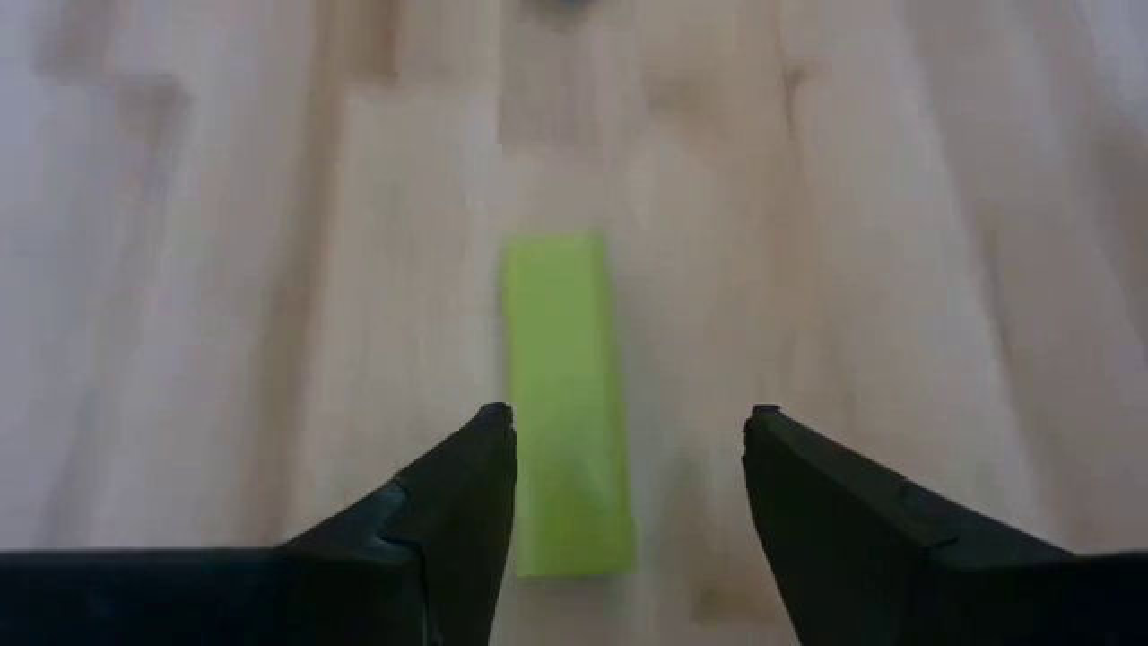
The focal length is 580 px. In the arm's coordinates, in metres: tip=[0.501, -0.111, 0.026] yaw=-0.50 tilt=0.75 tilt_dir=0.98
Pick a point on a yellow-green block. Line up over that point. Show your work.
Yellow-green block: pixel (569, 404)
Spot straight below the gripper: (620, 446)
Offset right in the image ≈ -0.011 m
Offset up in the image ≈ 0.009 m
Image right, in the arm's axes = (cos(yaw), sin(yaw)) = (cos(-0.50), sin(-0.50)) = (0.878, -0.479)
Image up, in the arm's axes = (-sin(yaw), cos(yaw)) = (0.479, 0.878)
Move = offset right · image right + offset up · image up = -0.011 · (0.878, -0.479) + 0.009 · (0.479, 0.878) = (-0.005, 0.013) m
New position = tip + move = (0.501, -0.111) + (-0.005, 0.013) = (0.496, -0.098) m
Distance to move = √((-0.005)² + 0.013²) = 0.014 m
Lined up to begin with (within 0.02 m)? 0.014 < 0.02, so yes
